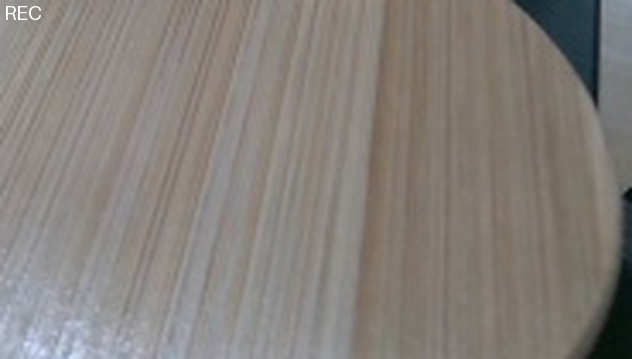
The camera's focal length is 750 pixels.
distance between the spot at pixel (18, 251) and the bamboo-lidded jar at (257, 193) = 22mm
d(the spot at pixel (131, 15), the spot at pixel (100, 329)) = 37mm
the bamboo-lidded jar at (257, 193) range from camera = 70mm
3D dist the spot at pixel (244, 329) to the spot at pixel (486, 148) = 32mm
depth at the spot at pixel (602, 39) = 321mm
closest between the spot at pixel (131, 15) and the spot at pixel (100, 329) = the spot at pixel (100, 329)
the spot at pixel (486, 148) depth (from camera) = 78mm
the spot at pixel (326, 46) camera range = 83mm
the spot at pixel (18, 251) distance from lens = 61mm
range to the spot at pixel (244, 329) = 61mm
